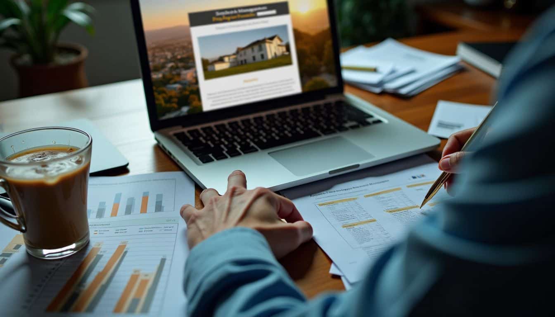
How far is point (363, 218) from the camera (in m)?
0.725
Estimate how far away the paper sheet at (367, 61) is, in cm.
129.6
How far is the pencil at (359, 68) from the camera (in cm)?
128.5
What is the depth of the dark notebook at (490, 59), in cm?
132.5
